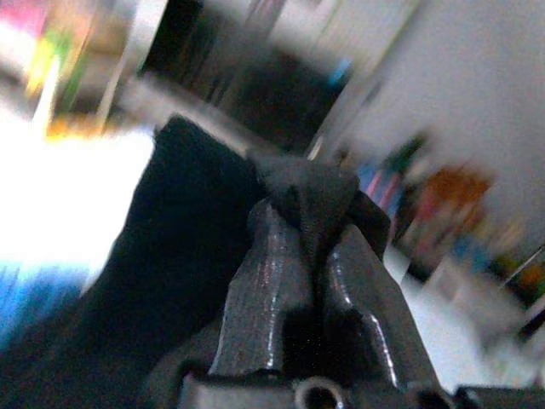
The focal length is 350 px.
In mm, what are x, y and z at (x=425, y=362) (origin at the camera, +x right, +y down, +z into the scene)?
(28, 30, 64)

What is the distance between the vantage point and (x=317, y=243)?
0.224 ft

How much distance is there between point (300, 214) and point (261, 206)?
0.044ft

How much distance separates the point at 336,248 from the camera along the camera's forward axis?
67 mm

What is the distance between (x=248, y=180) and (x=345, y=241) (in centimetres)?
3.9

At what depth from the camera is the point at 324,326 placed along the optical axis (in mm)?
62

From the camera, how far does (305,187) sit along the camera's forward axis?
2.88 inches

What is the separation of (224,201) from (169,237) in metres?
0.018

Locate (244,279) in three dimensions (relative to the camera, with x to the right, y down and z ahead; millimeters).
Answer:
(-5, 14, 64)

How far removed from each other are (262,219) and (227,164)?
0.097 ft

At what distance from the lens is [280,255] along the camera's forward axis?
65mm

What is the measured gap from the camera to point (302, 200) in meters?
0.072

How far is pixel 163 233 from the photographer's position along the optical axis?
0.094m

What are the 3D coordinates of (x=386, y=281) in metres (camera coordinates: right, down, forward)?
(0.021, 0.015, 0.063)

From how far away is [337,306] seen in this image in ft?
0.196

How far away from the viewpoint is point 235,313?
0.195 feet
